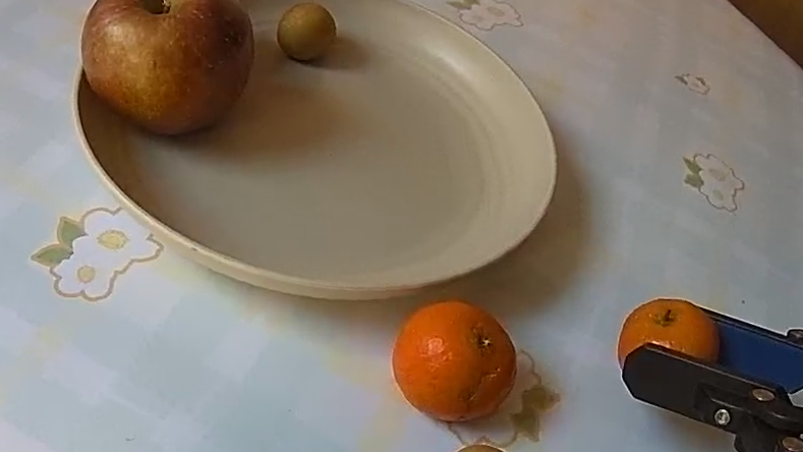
* **distant one of the small green-brown round fruit at (x=304, y=26), the tangerine at (x=452, y=353):** the small green-brown round fruit
* **the tangerine at (x=452, y=353) breadth:** 3.9 cm
* **the red-brown apple at (x=169, y=50) observed depth:** 25.5 cm
